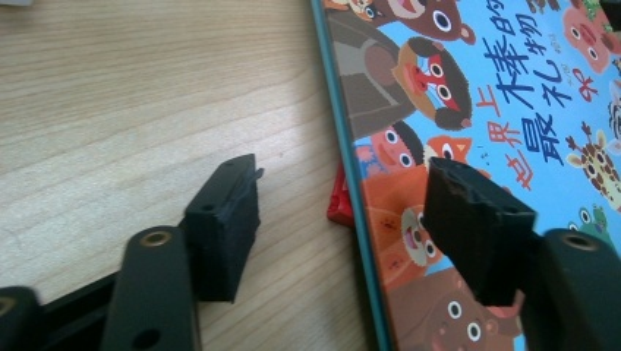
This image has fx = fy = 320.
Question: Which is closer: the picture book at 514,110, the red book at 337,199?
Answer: The red book

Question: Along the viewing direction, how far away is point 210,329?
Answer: Approximately 92 mm

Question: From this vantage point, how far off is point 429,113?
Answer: Approximately 116 mm

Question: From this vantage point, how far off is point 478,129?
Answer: Approximately 129 mm

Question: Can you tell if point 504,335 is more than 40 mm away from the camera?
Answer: Yes

